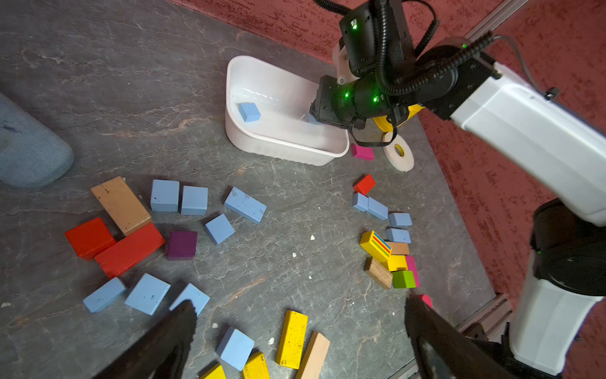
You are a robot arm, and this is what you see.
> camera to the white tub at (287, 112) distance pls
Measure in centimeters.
The white tub at (287, 112) sits about 46.6 cm away.
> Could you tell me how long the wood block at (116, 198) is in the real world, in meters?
I'd put the wood block at (116, 198) at 0.062 m.
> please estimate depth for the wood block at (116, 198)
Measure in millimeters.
Estimated at 241 mm.
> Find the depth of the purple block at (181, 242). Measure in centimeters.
That's 25.7 cm.
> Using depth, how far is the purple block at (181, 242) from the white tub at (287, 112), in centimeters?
Around 32.2 cm.
